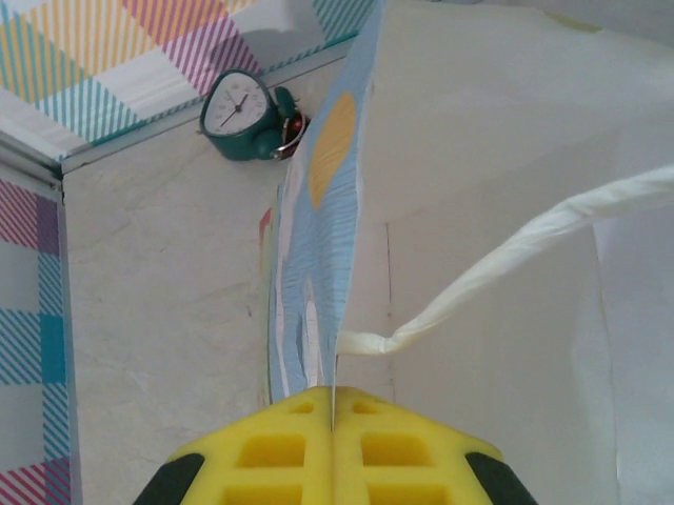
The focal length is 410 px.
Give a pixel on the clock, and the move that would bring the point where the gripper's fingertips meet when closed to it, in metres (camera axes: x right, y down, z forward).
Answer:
(240, 110), offset (-0.097, -0.188, 0.348)

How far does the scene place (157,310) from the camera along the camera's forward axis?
460mm

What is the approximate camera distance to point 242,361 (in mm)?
421

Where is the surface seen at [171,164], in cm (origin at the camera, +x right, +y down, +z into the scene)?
(-19.7, -11.0, 50.8)

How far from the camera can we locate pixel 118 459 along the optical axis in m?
0.43

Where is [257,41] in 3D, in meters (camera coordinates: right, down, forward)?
(-0.087, -0.250, 0.484)

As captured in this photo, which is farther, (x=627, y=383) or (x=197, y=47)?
(x=197, y=47)

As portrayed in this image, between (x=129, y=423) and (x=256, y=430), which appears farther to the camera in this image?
(x=129, y=423)

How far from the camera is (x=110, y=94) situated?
500 millimetres

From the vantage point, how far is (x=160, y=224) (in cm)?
48.9

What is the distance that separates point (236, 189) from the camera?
0.47 meters

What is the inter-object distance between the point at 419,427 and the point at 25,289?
0.59 metres

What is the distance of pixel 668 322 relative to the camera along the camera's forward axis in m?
0.34

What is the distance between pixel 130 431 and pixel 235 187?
28.6 centimetres

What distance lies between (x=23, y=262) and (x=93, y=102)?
0.22 meters

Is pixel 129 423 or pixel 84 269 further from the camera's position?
pixel 84 269

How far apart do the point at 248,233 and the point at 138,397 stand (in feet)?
0.69

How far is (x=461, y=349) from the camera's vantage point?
366 millimetres
